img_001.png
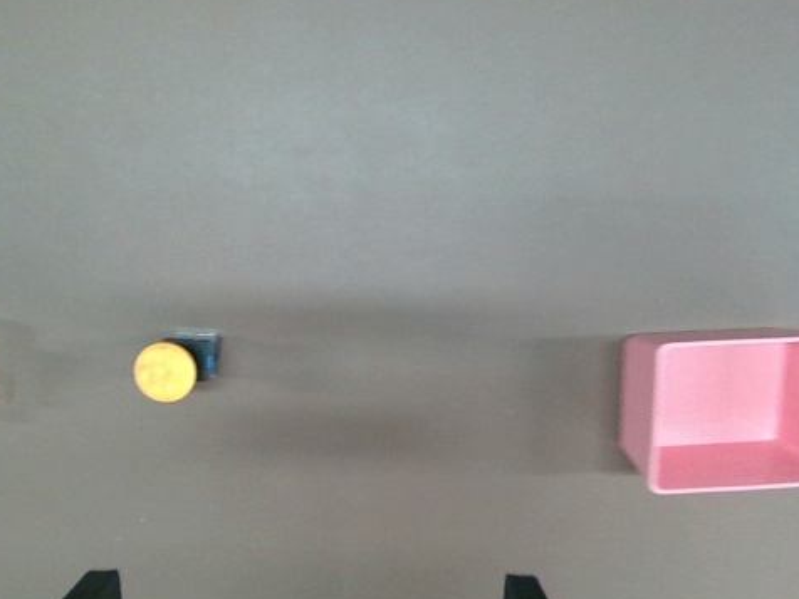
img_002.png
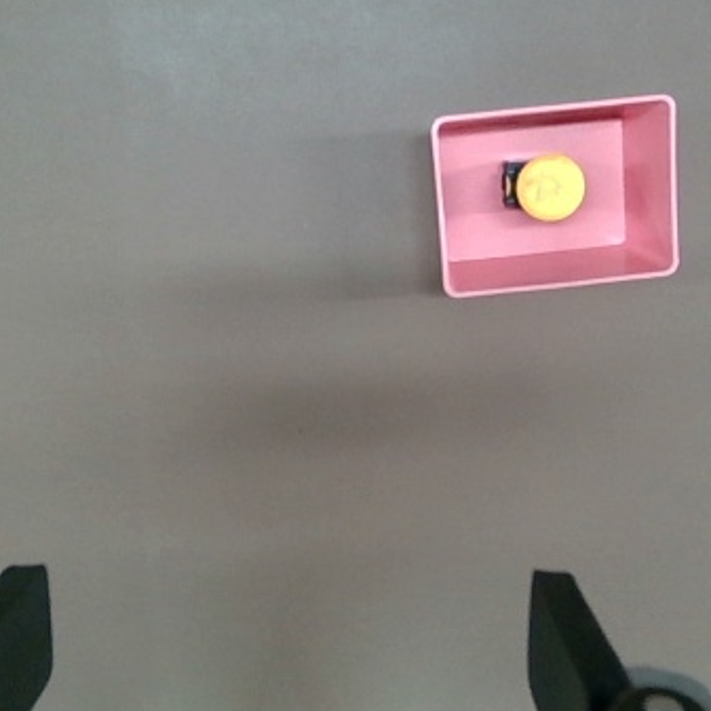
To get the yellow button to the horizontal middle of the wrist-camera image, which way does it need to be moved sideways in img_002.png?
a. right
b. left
b
